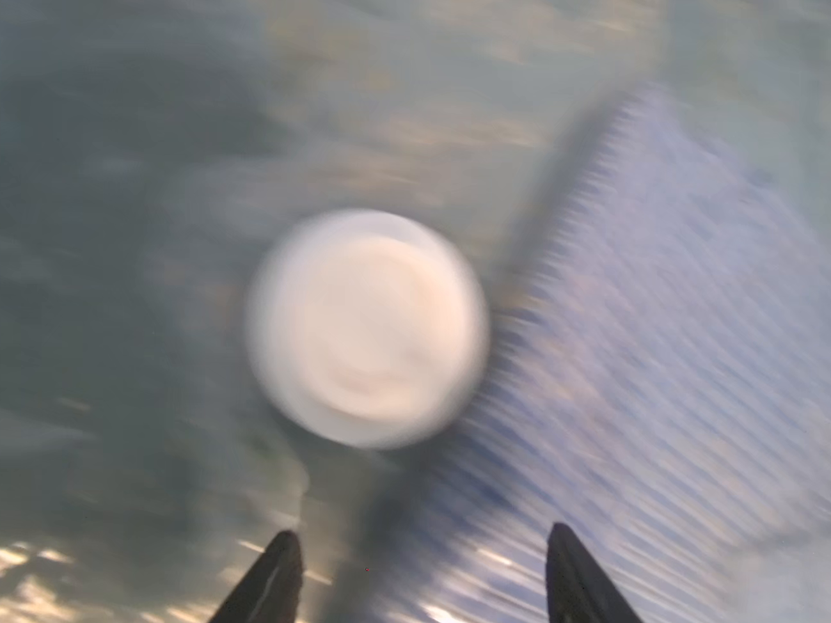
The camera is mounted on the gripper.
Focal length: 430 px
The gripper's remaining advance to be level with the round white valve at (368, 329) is 30 mm.
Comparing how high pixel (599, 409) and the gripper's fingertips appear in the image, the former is higher.
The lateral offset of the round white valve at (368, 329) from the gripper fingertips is 15 mm left.
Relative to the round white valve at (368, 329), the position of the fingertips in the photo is lower.
